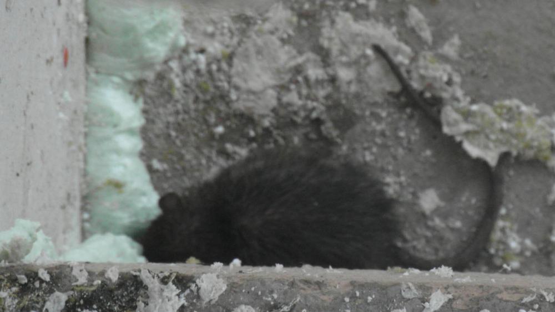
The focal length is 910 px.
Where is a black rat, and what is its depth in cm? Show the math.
Pixel: (297, 214)
Endpoints: (150, 225), (497, 203)
Span in pixels = √((497 − 150)² + (225 − 203)²) = 348 px
Real span ≈ 20.5 cm
Depth = focal length × real span ÷ span in pixels = 910 × 20.5 ÷ 348 = 53.6 cm
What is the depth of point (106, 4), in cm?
55.5
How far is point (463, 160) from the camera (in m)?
0.623
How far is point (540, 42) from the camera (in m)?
0.632
